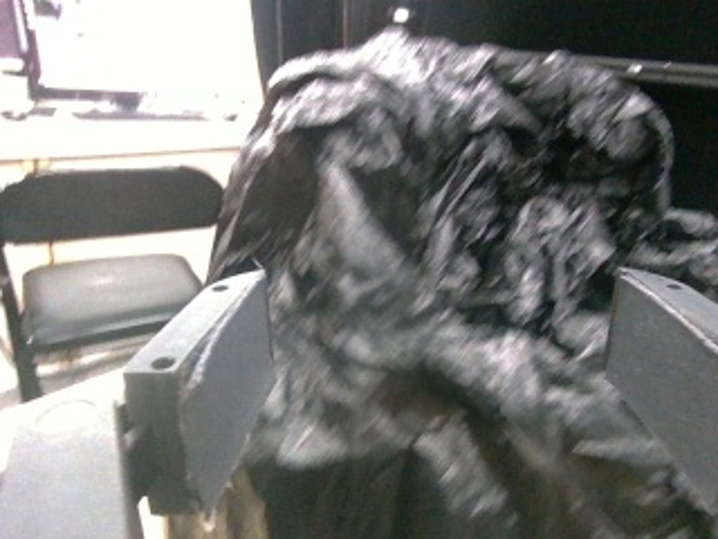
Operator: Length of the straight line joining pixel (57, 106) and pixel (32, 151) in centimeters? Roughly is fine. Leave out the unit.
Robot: 32
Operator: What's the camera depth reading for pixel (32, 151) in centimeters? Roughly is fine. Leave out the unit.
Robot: 136
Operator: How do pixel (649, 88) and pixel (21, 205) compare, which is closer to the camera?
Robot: pixel (21, 205)
